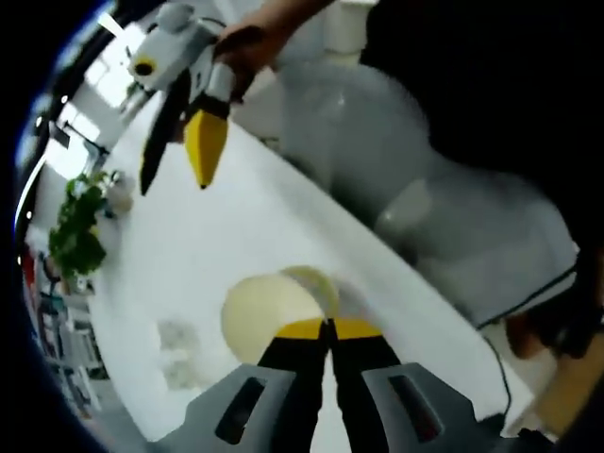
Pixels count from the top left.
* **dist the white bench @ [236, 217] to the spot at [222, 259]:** 7.3 cm.
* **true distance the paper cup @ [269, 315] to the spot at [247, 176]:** 28.8 cm.
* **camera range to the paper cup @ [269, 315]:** 10.6 cm.
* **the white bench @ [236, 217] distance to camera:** 31.1 cm.
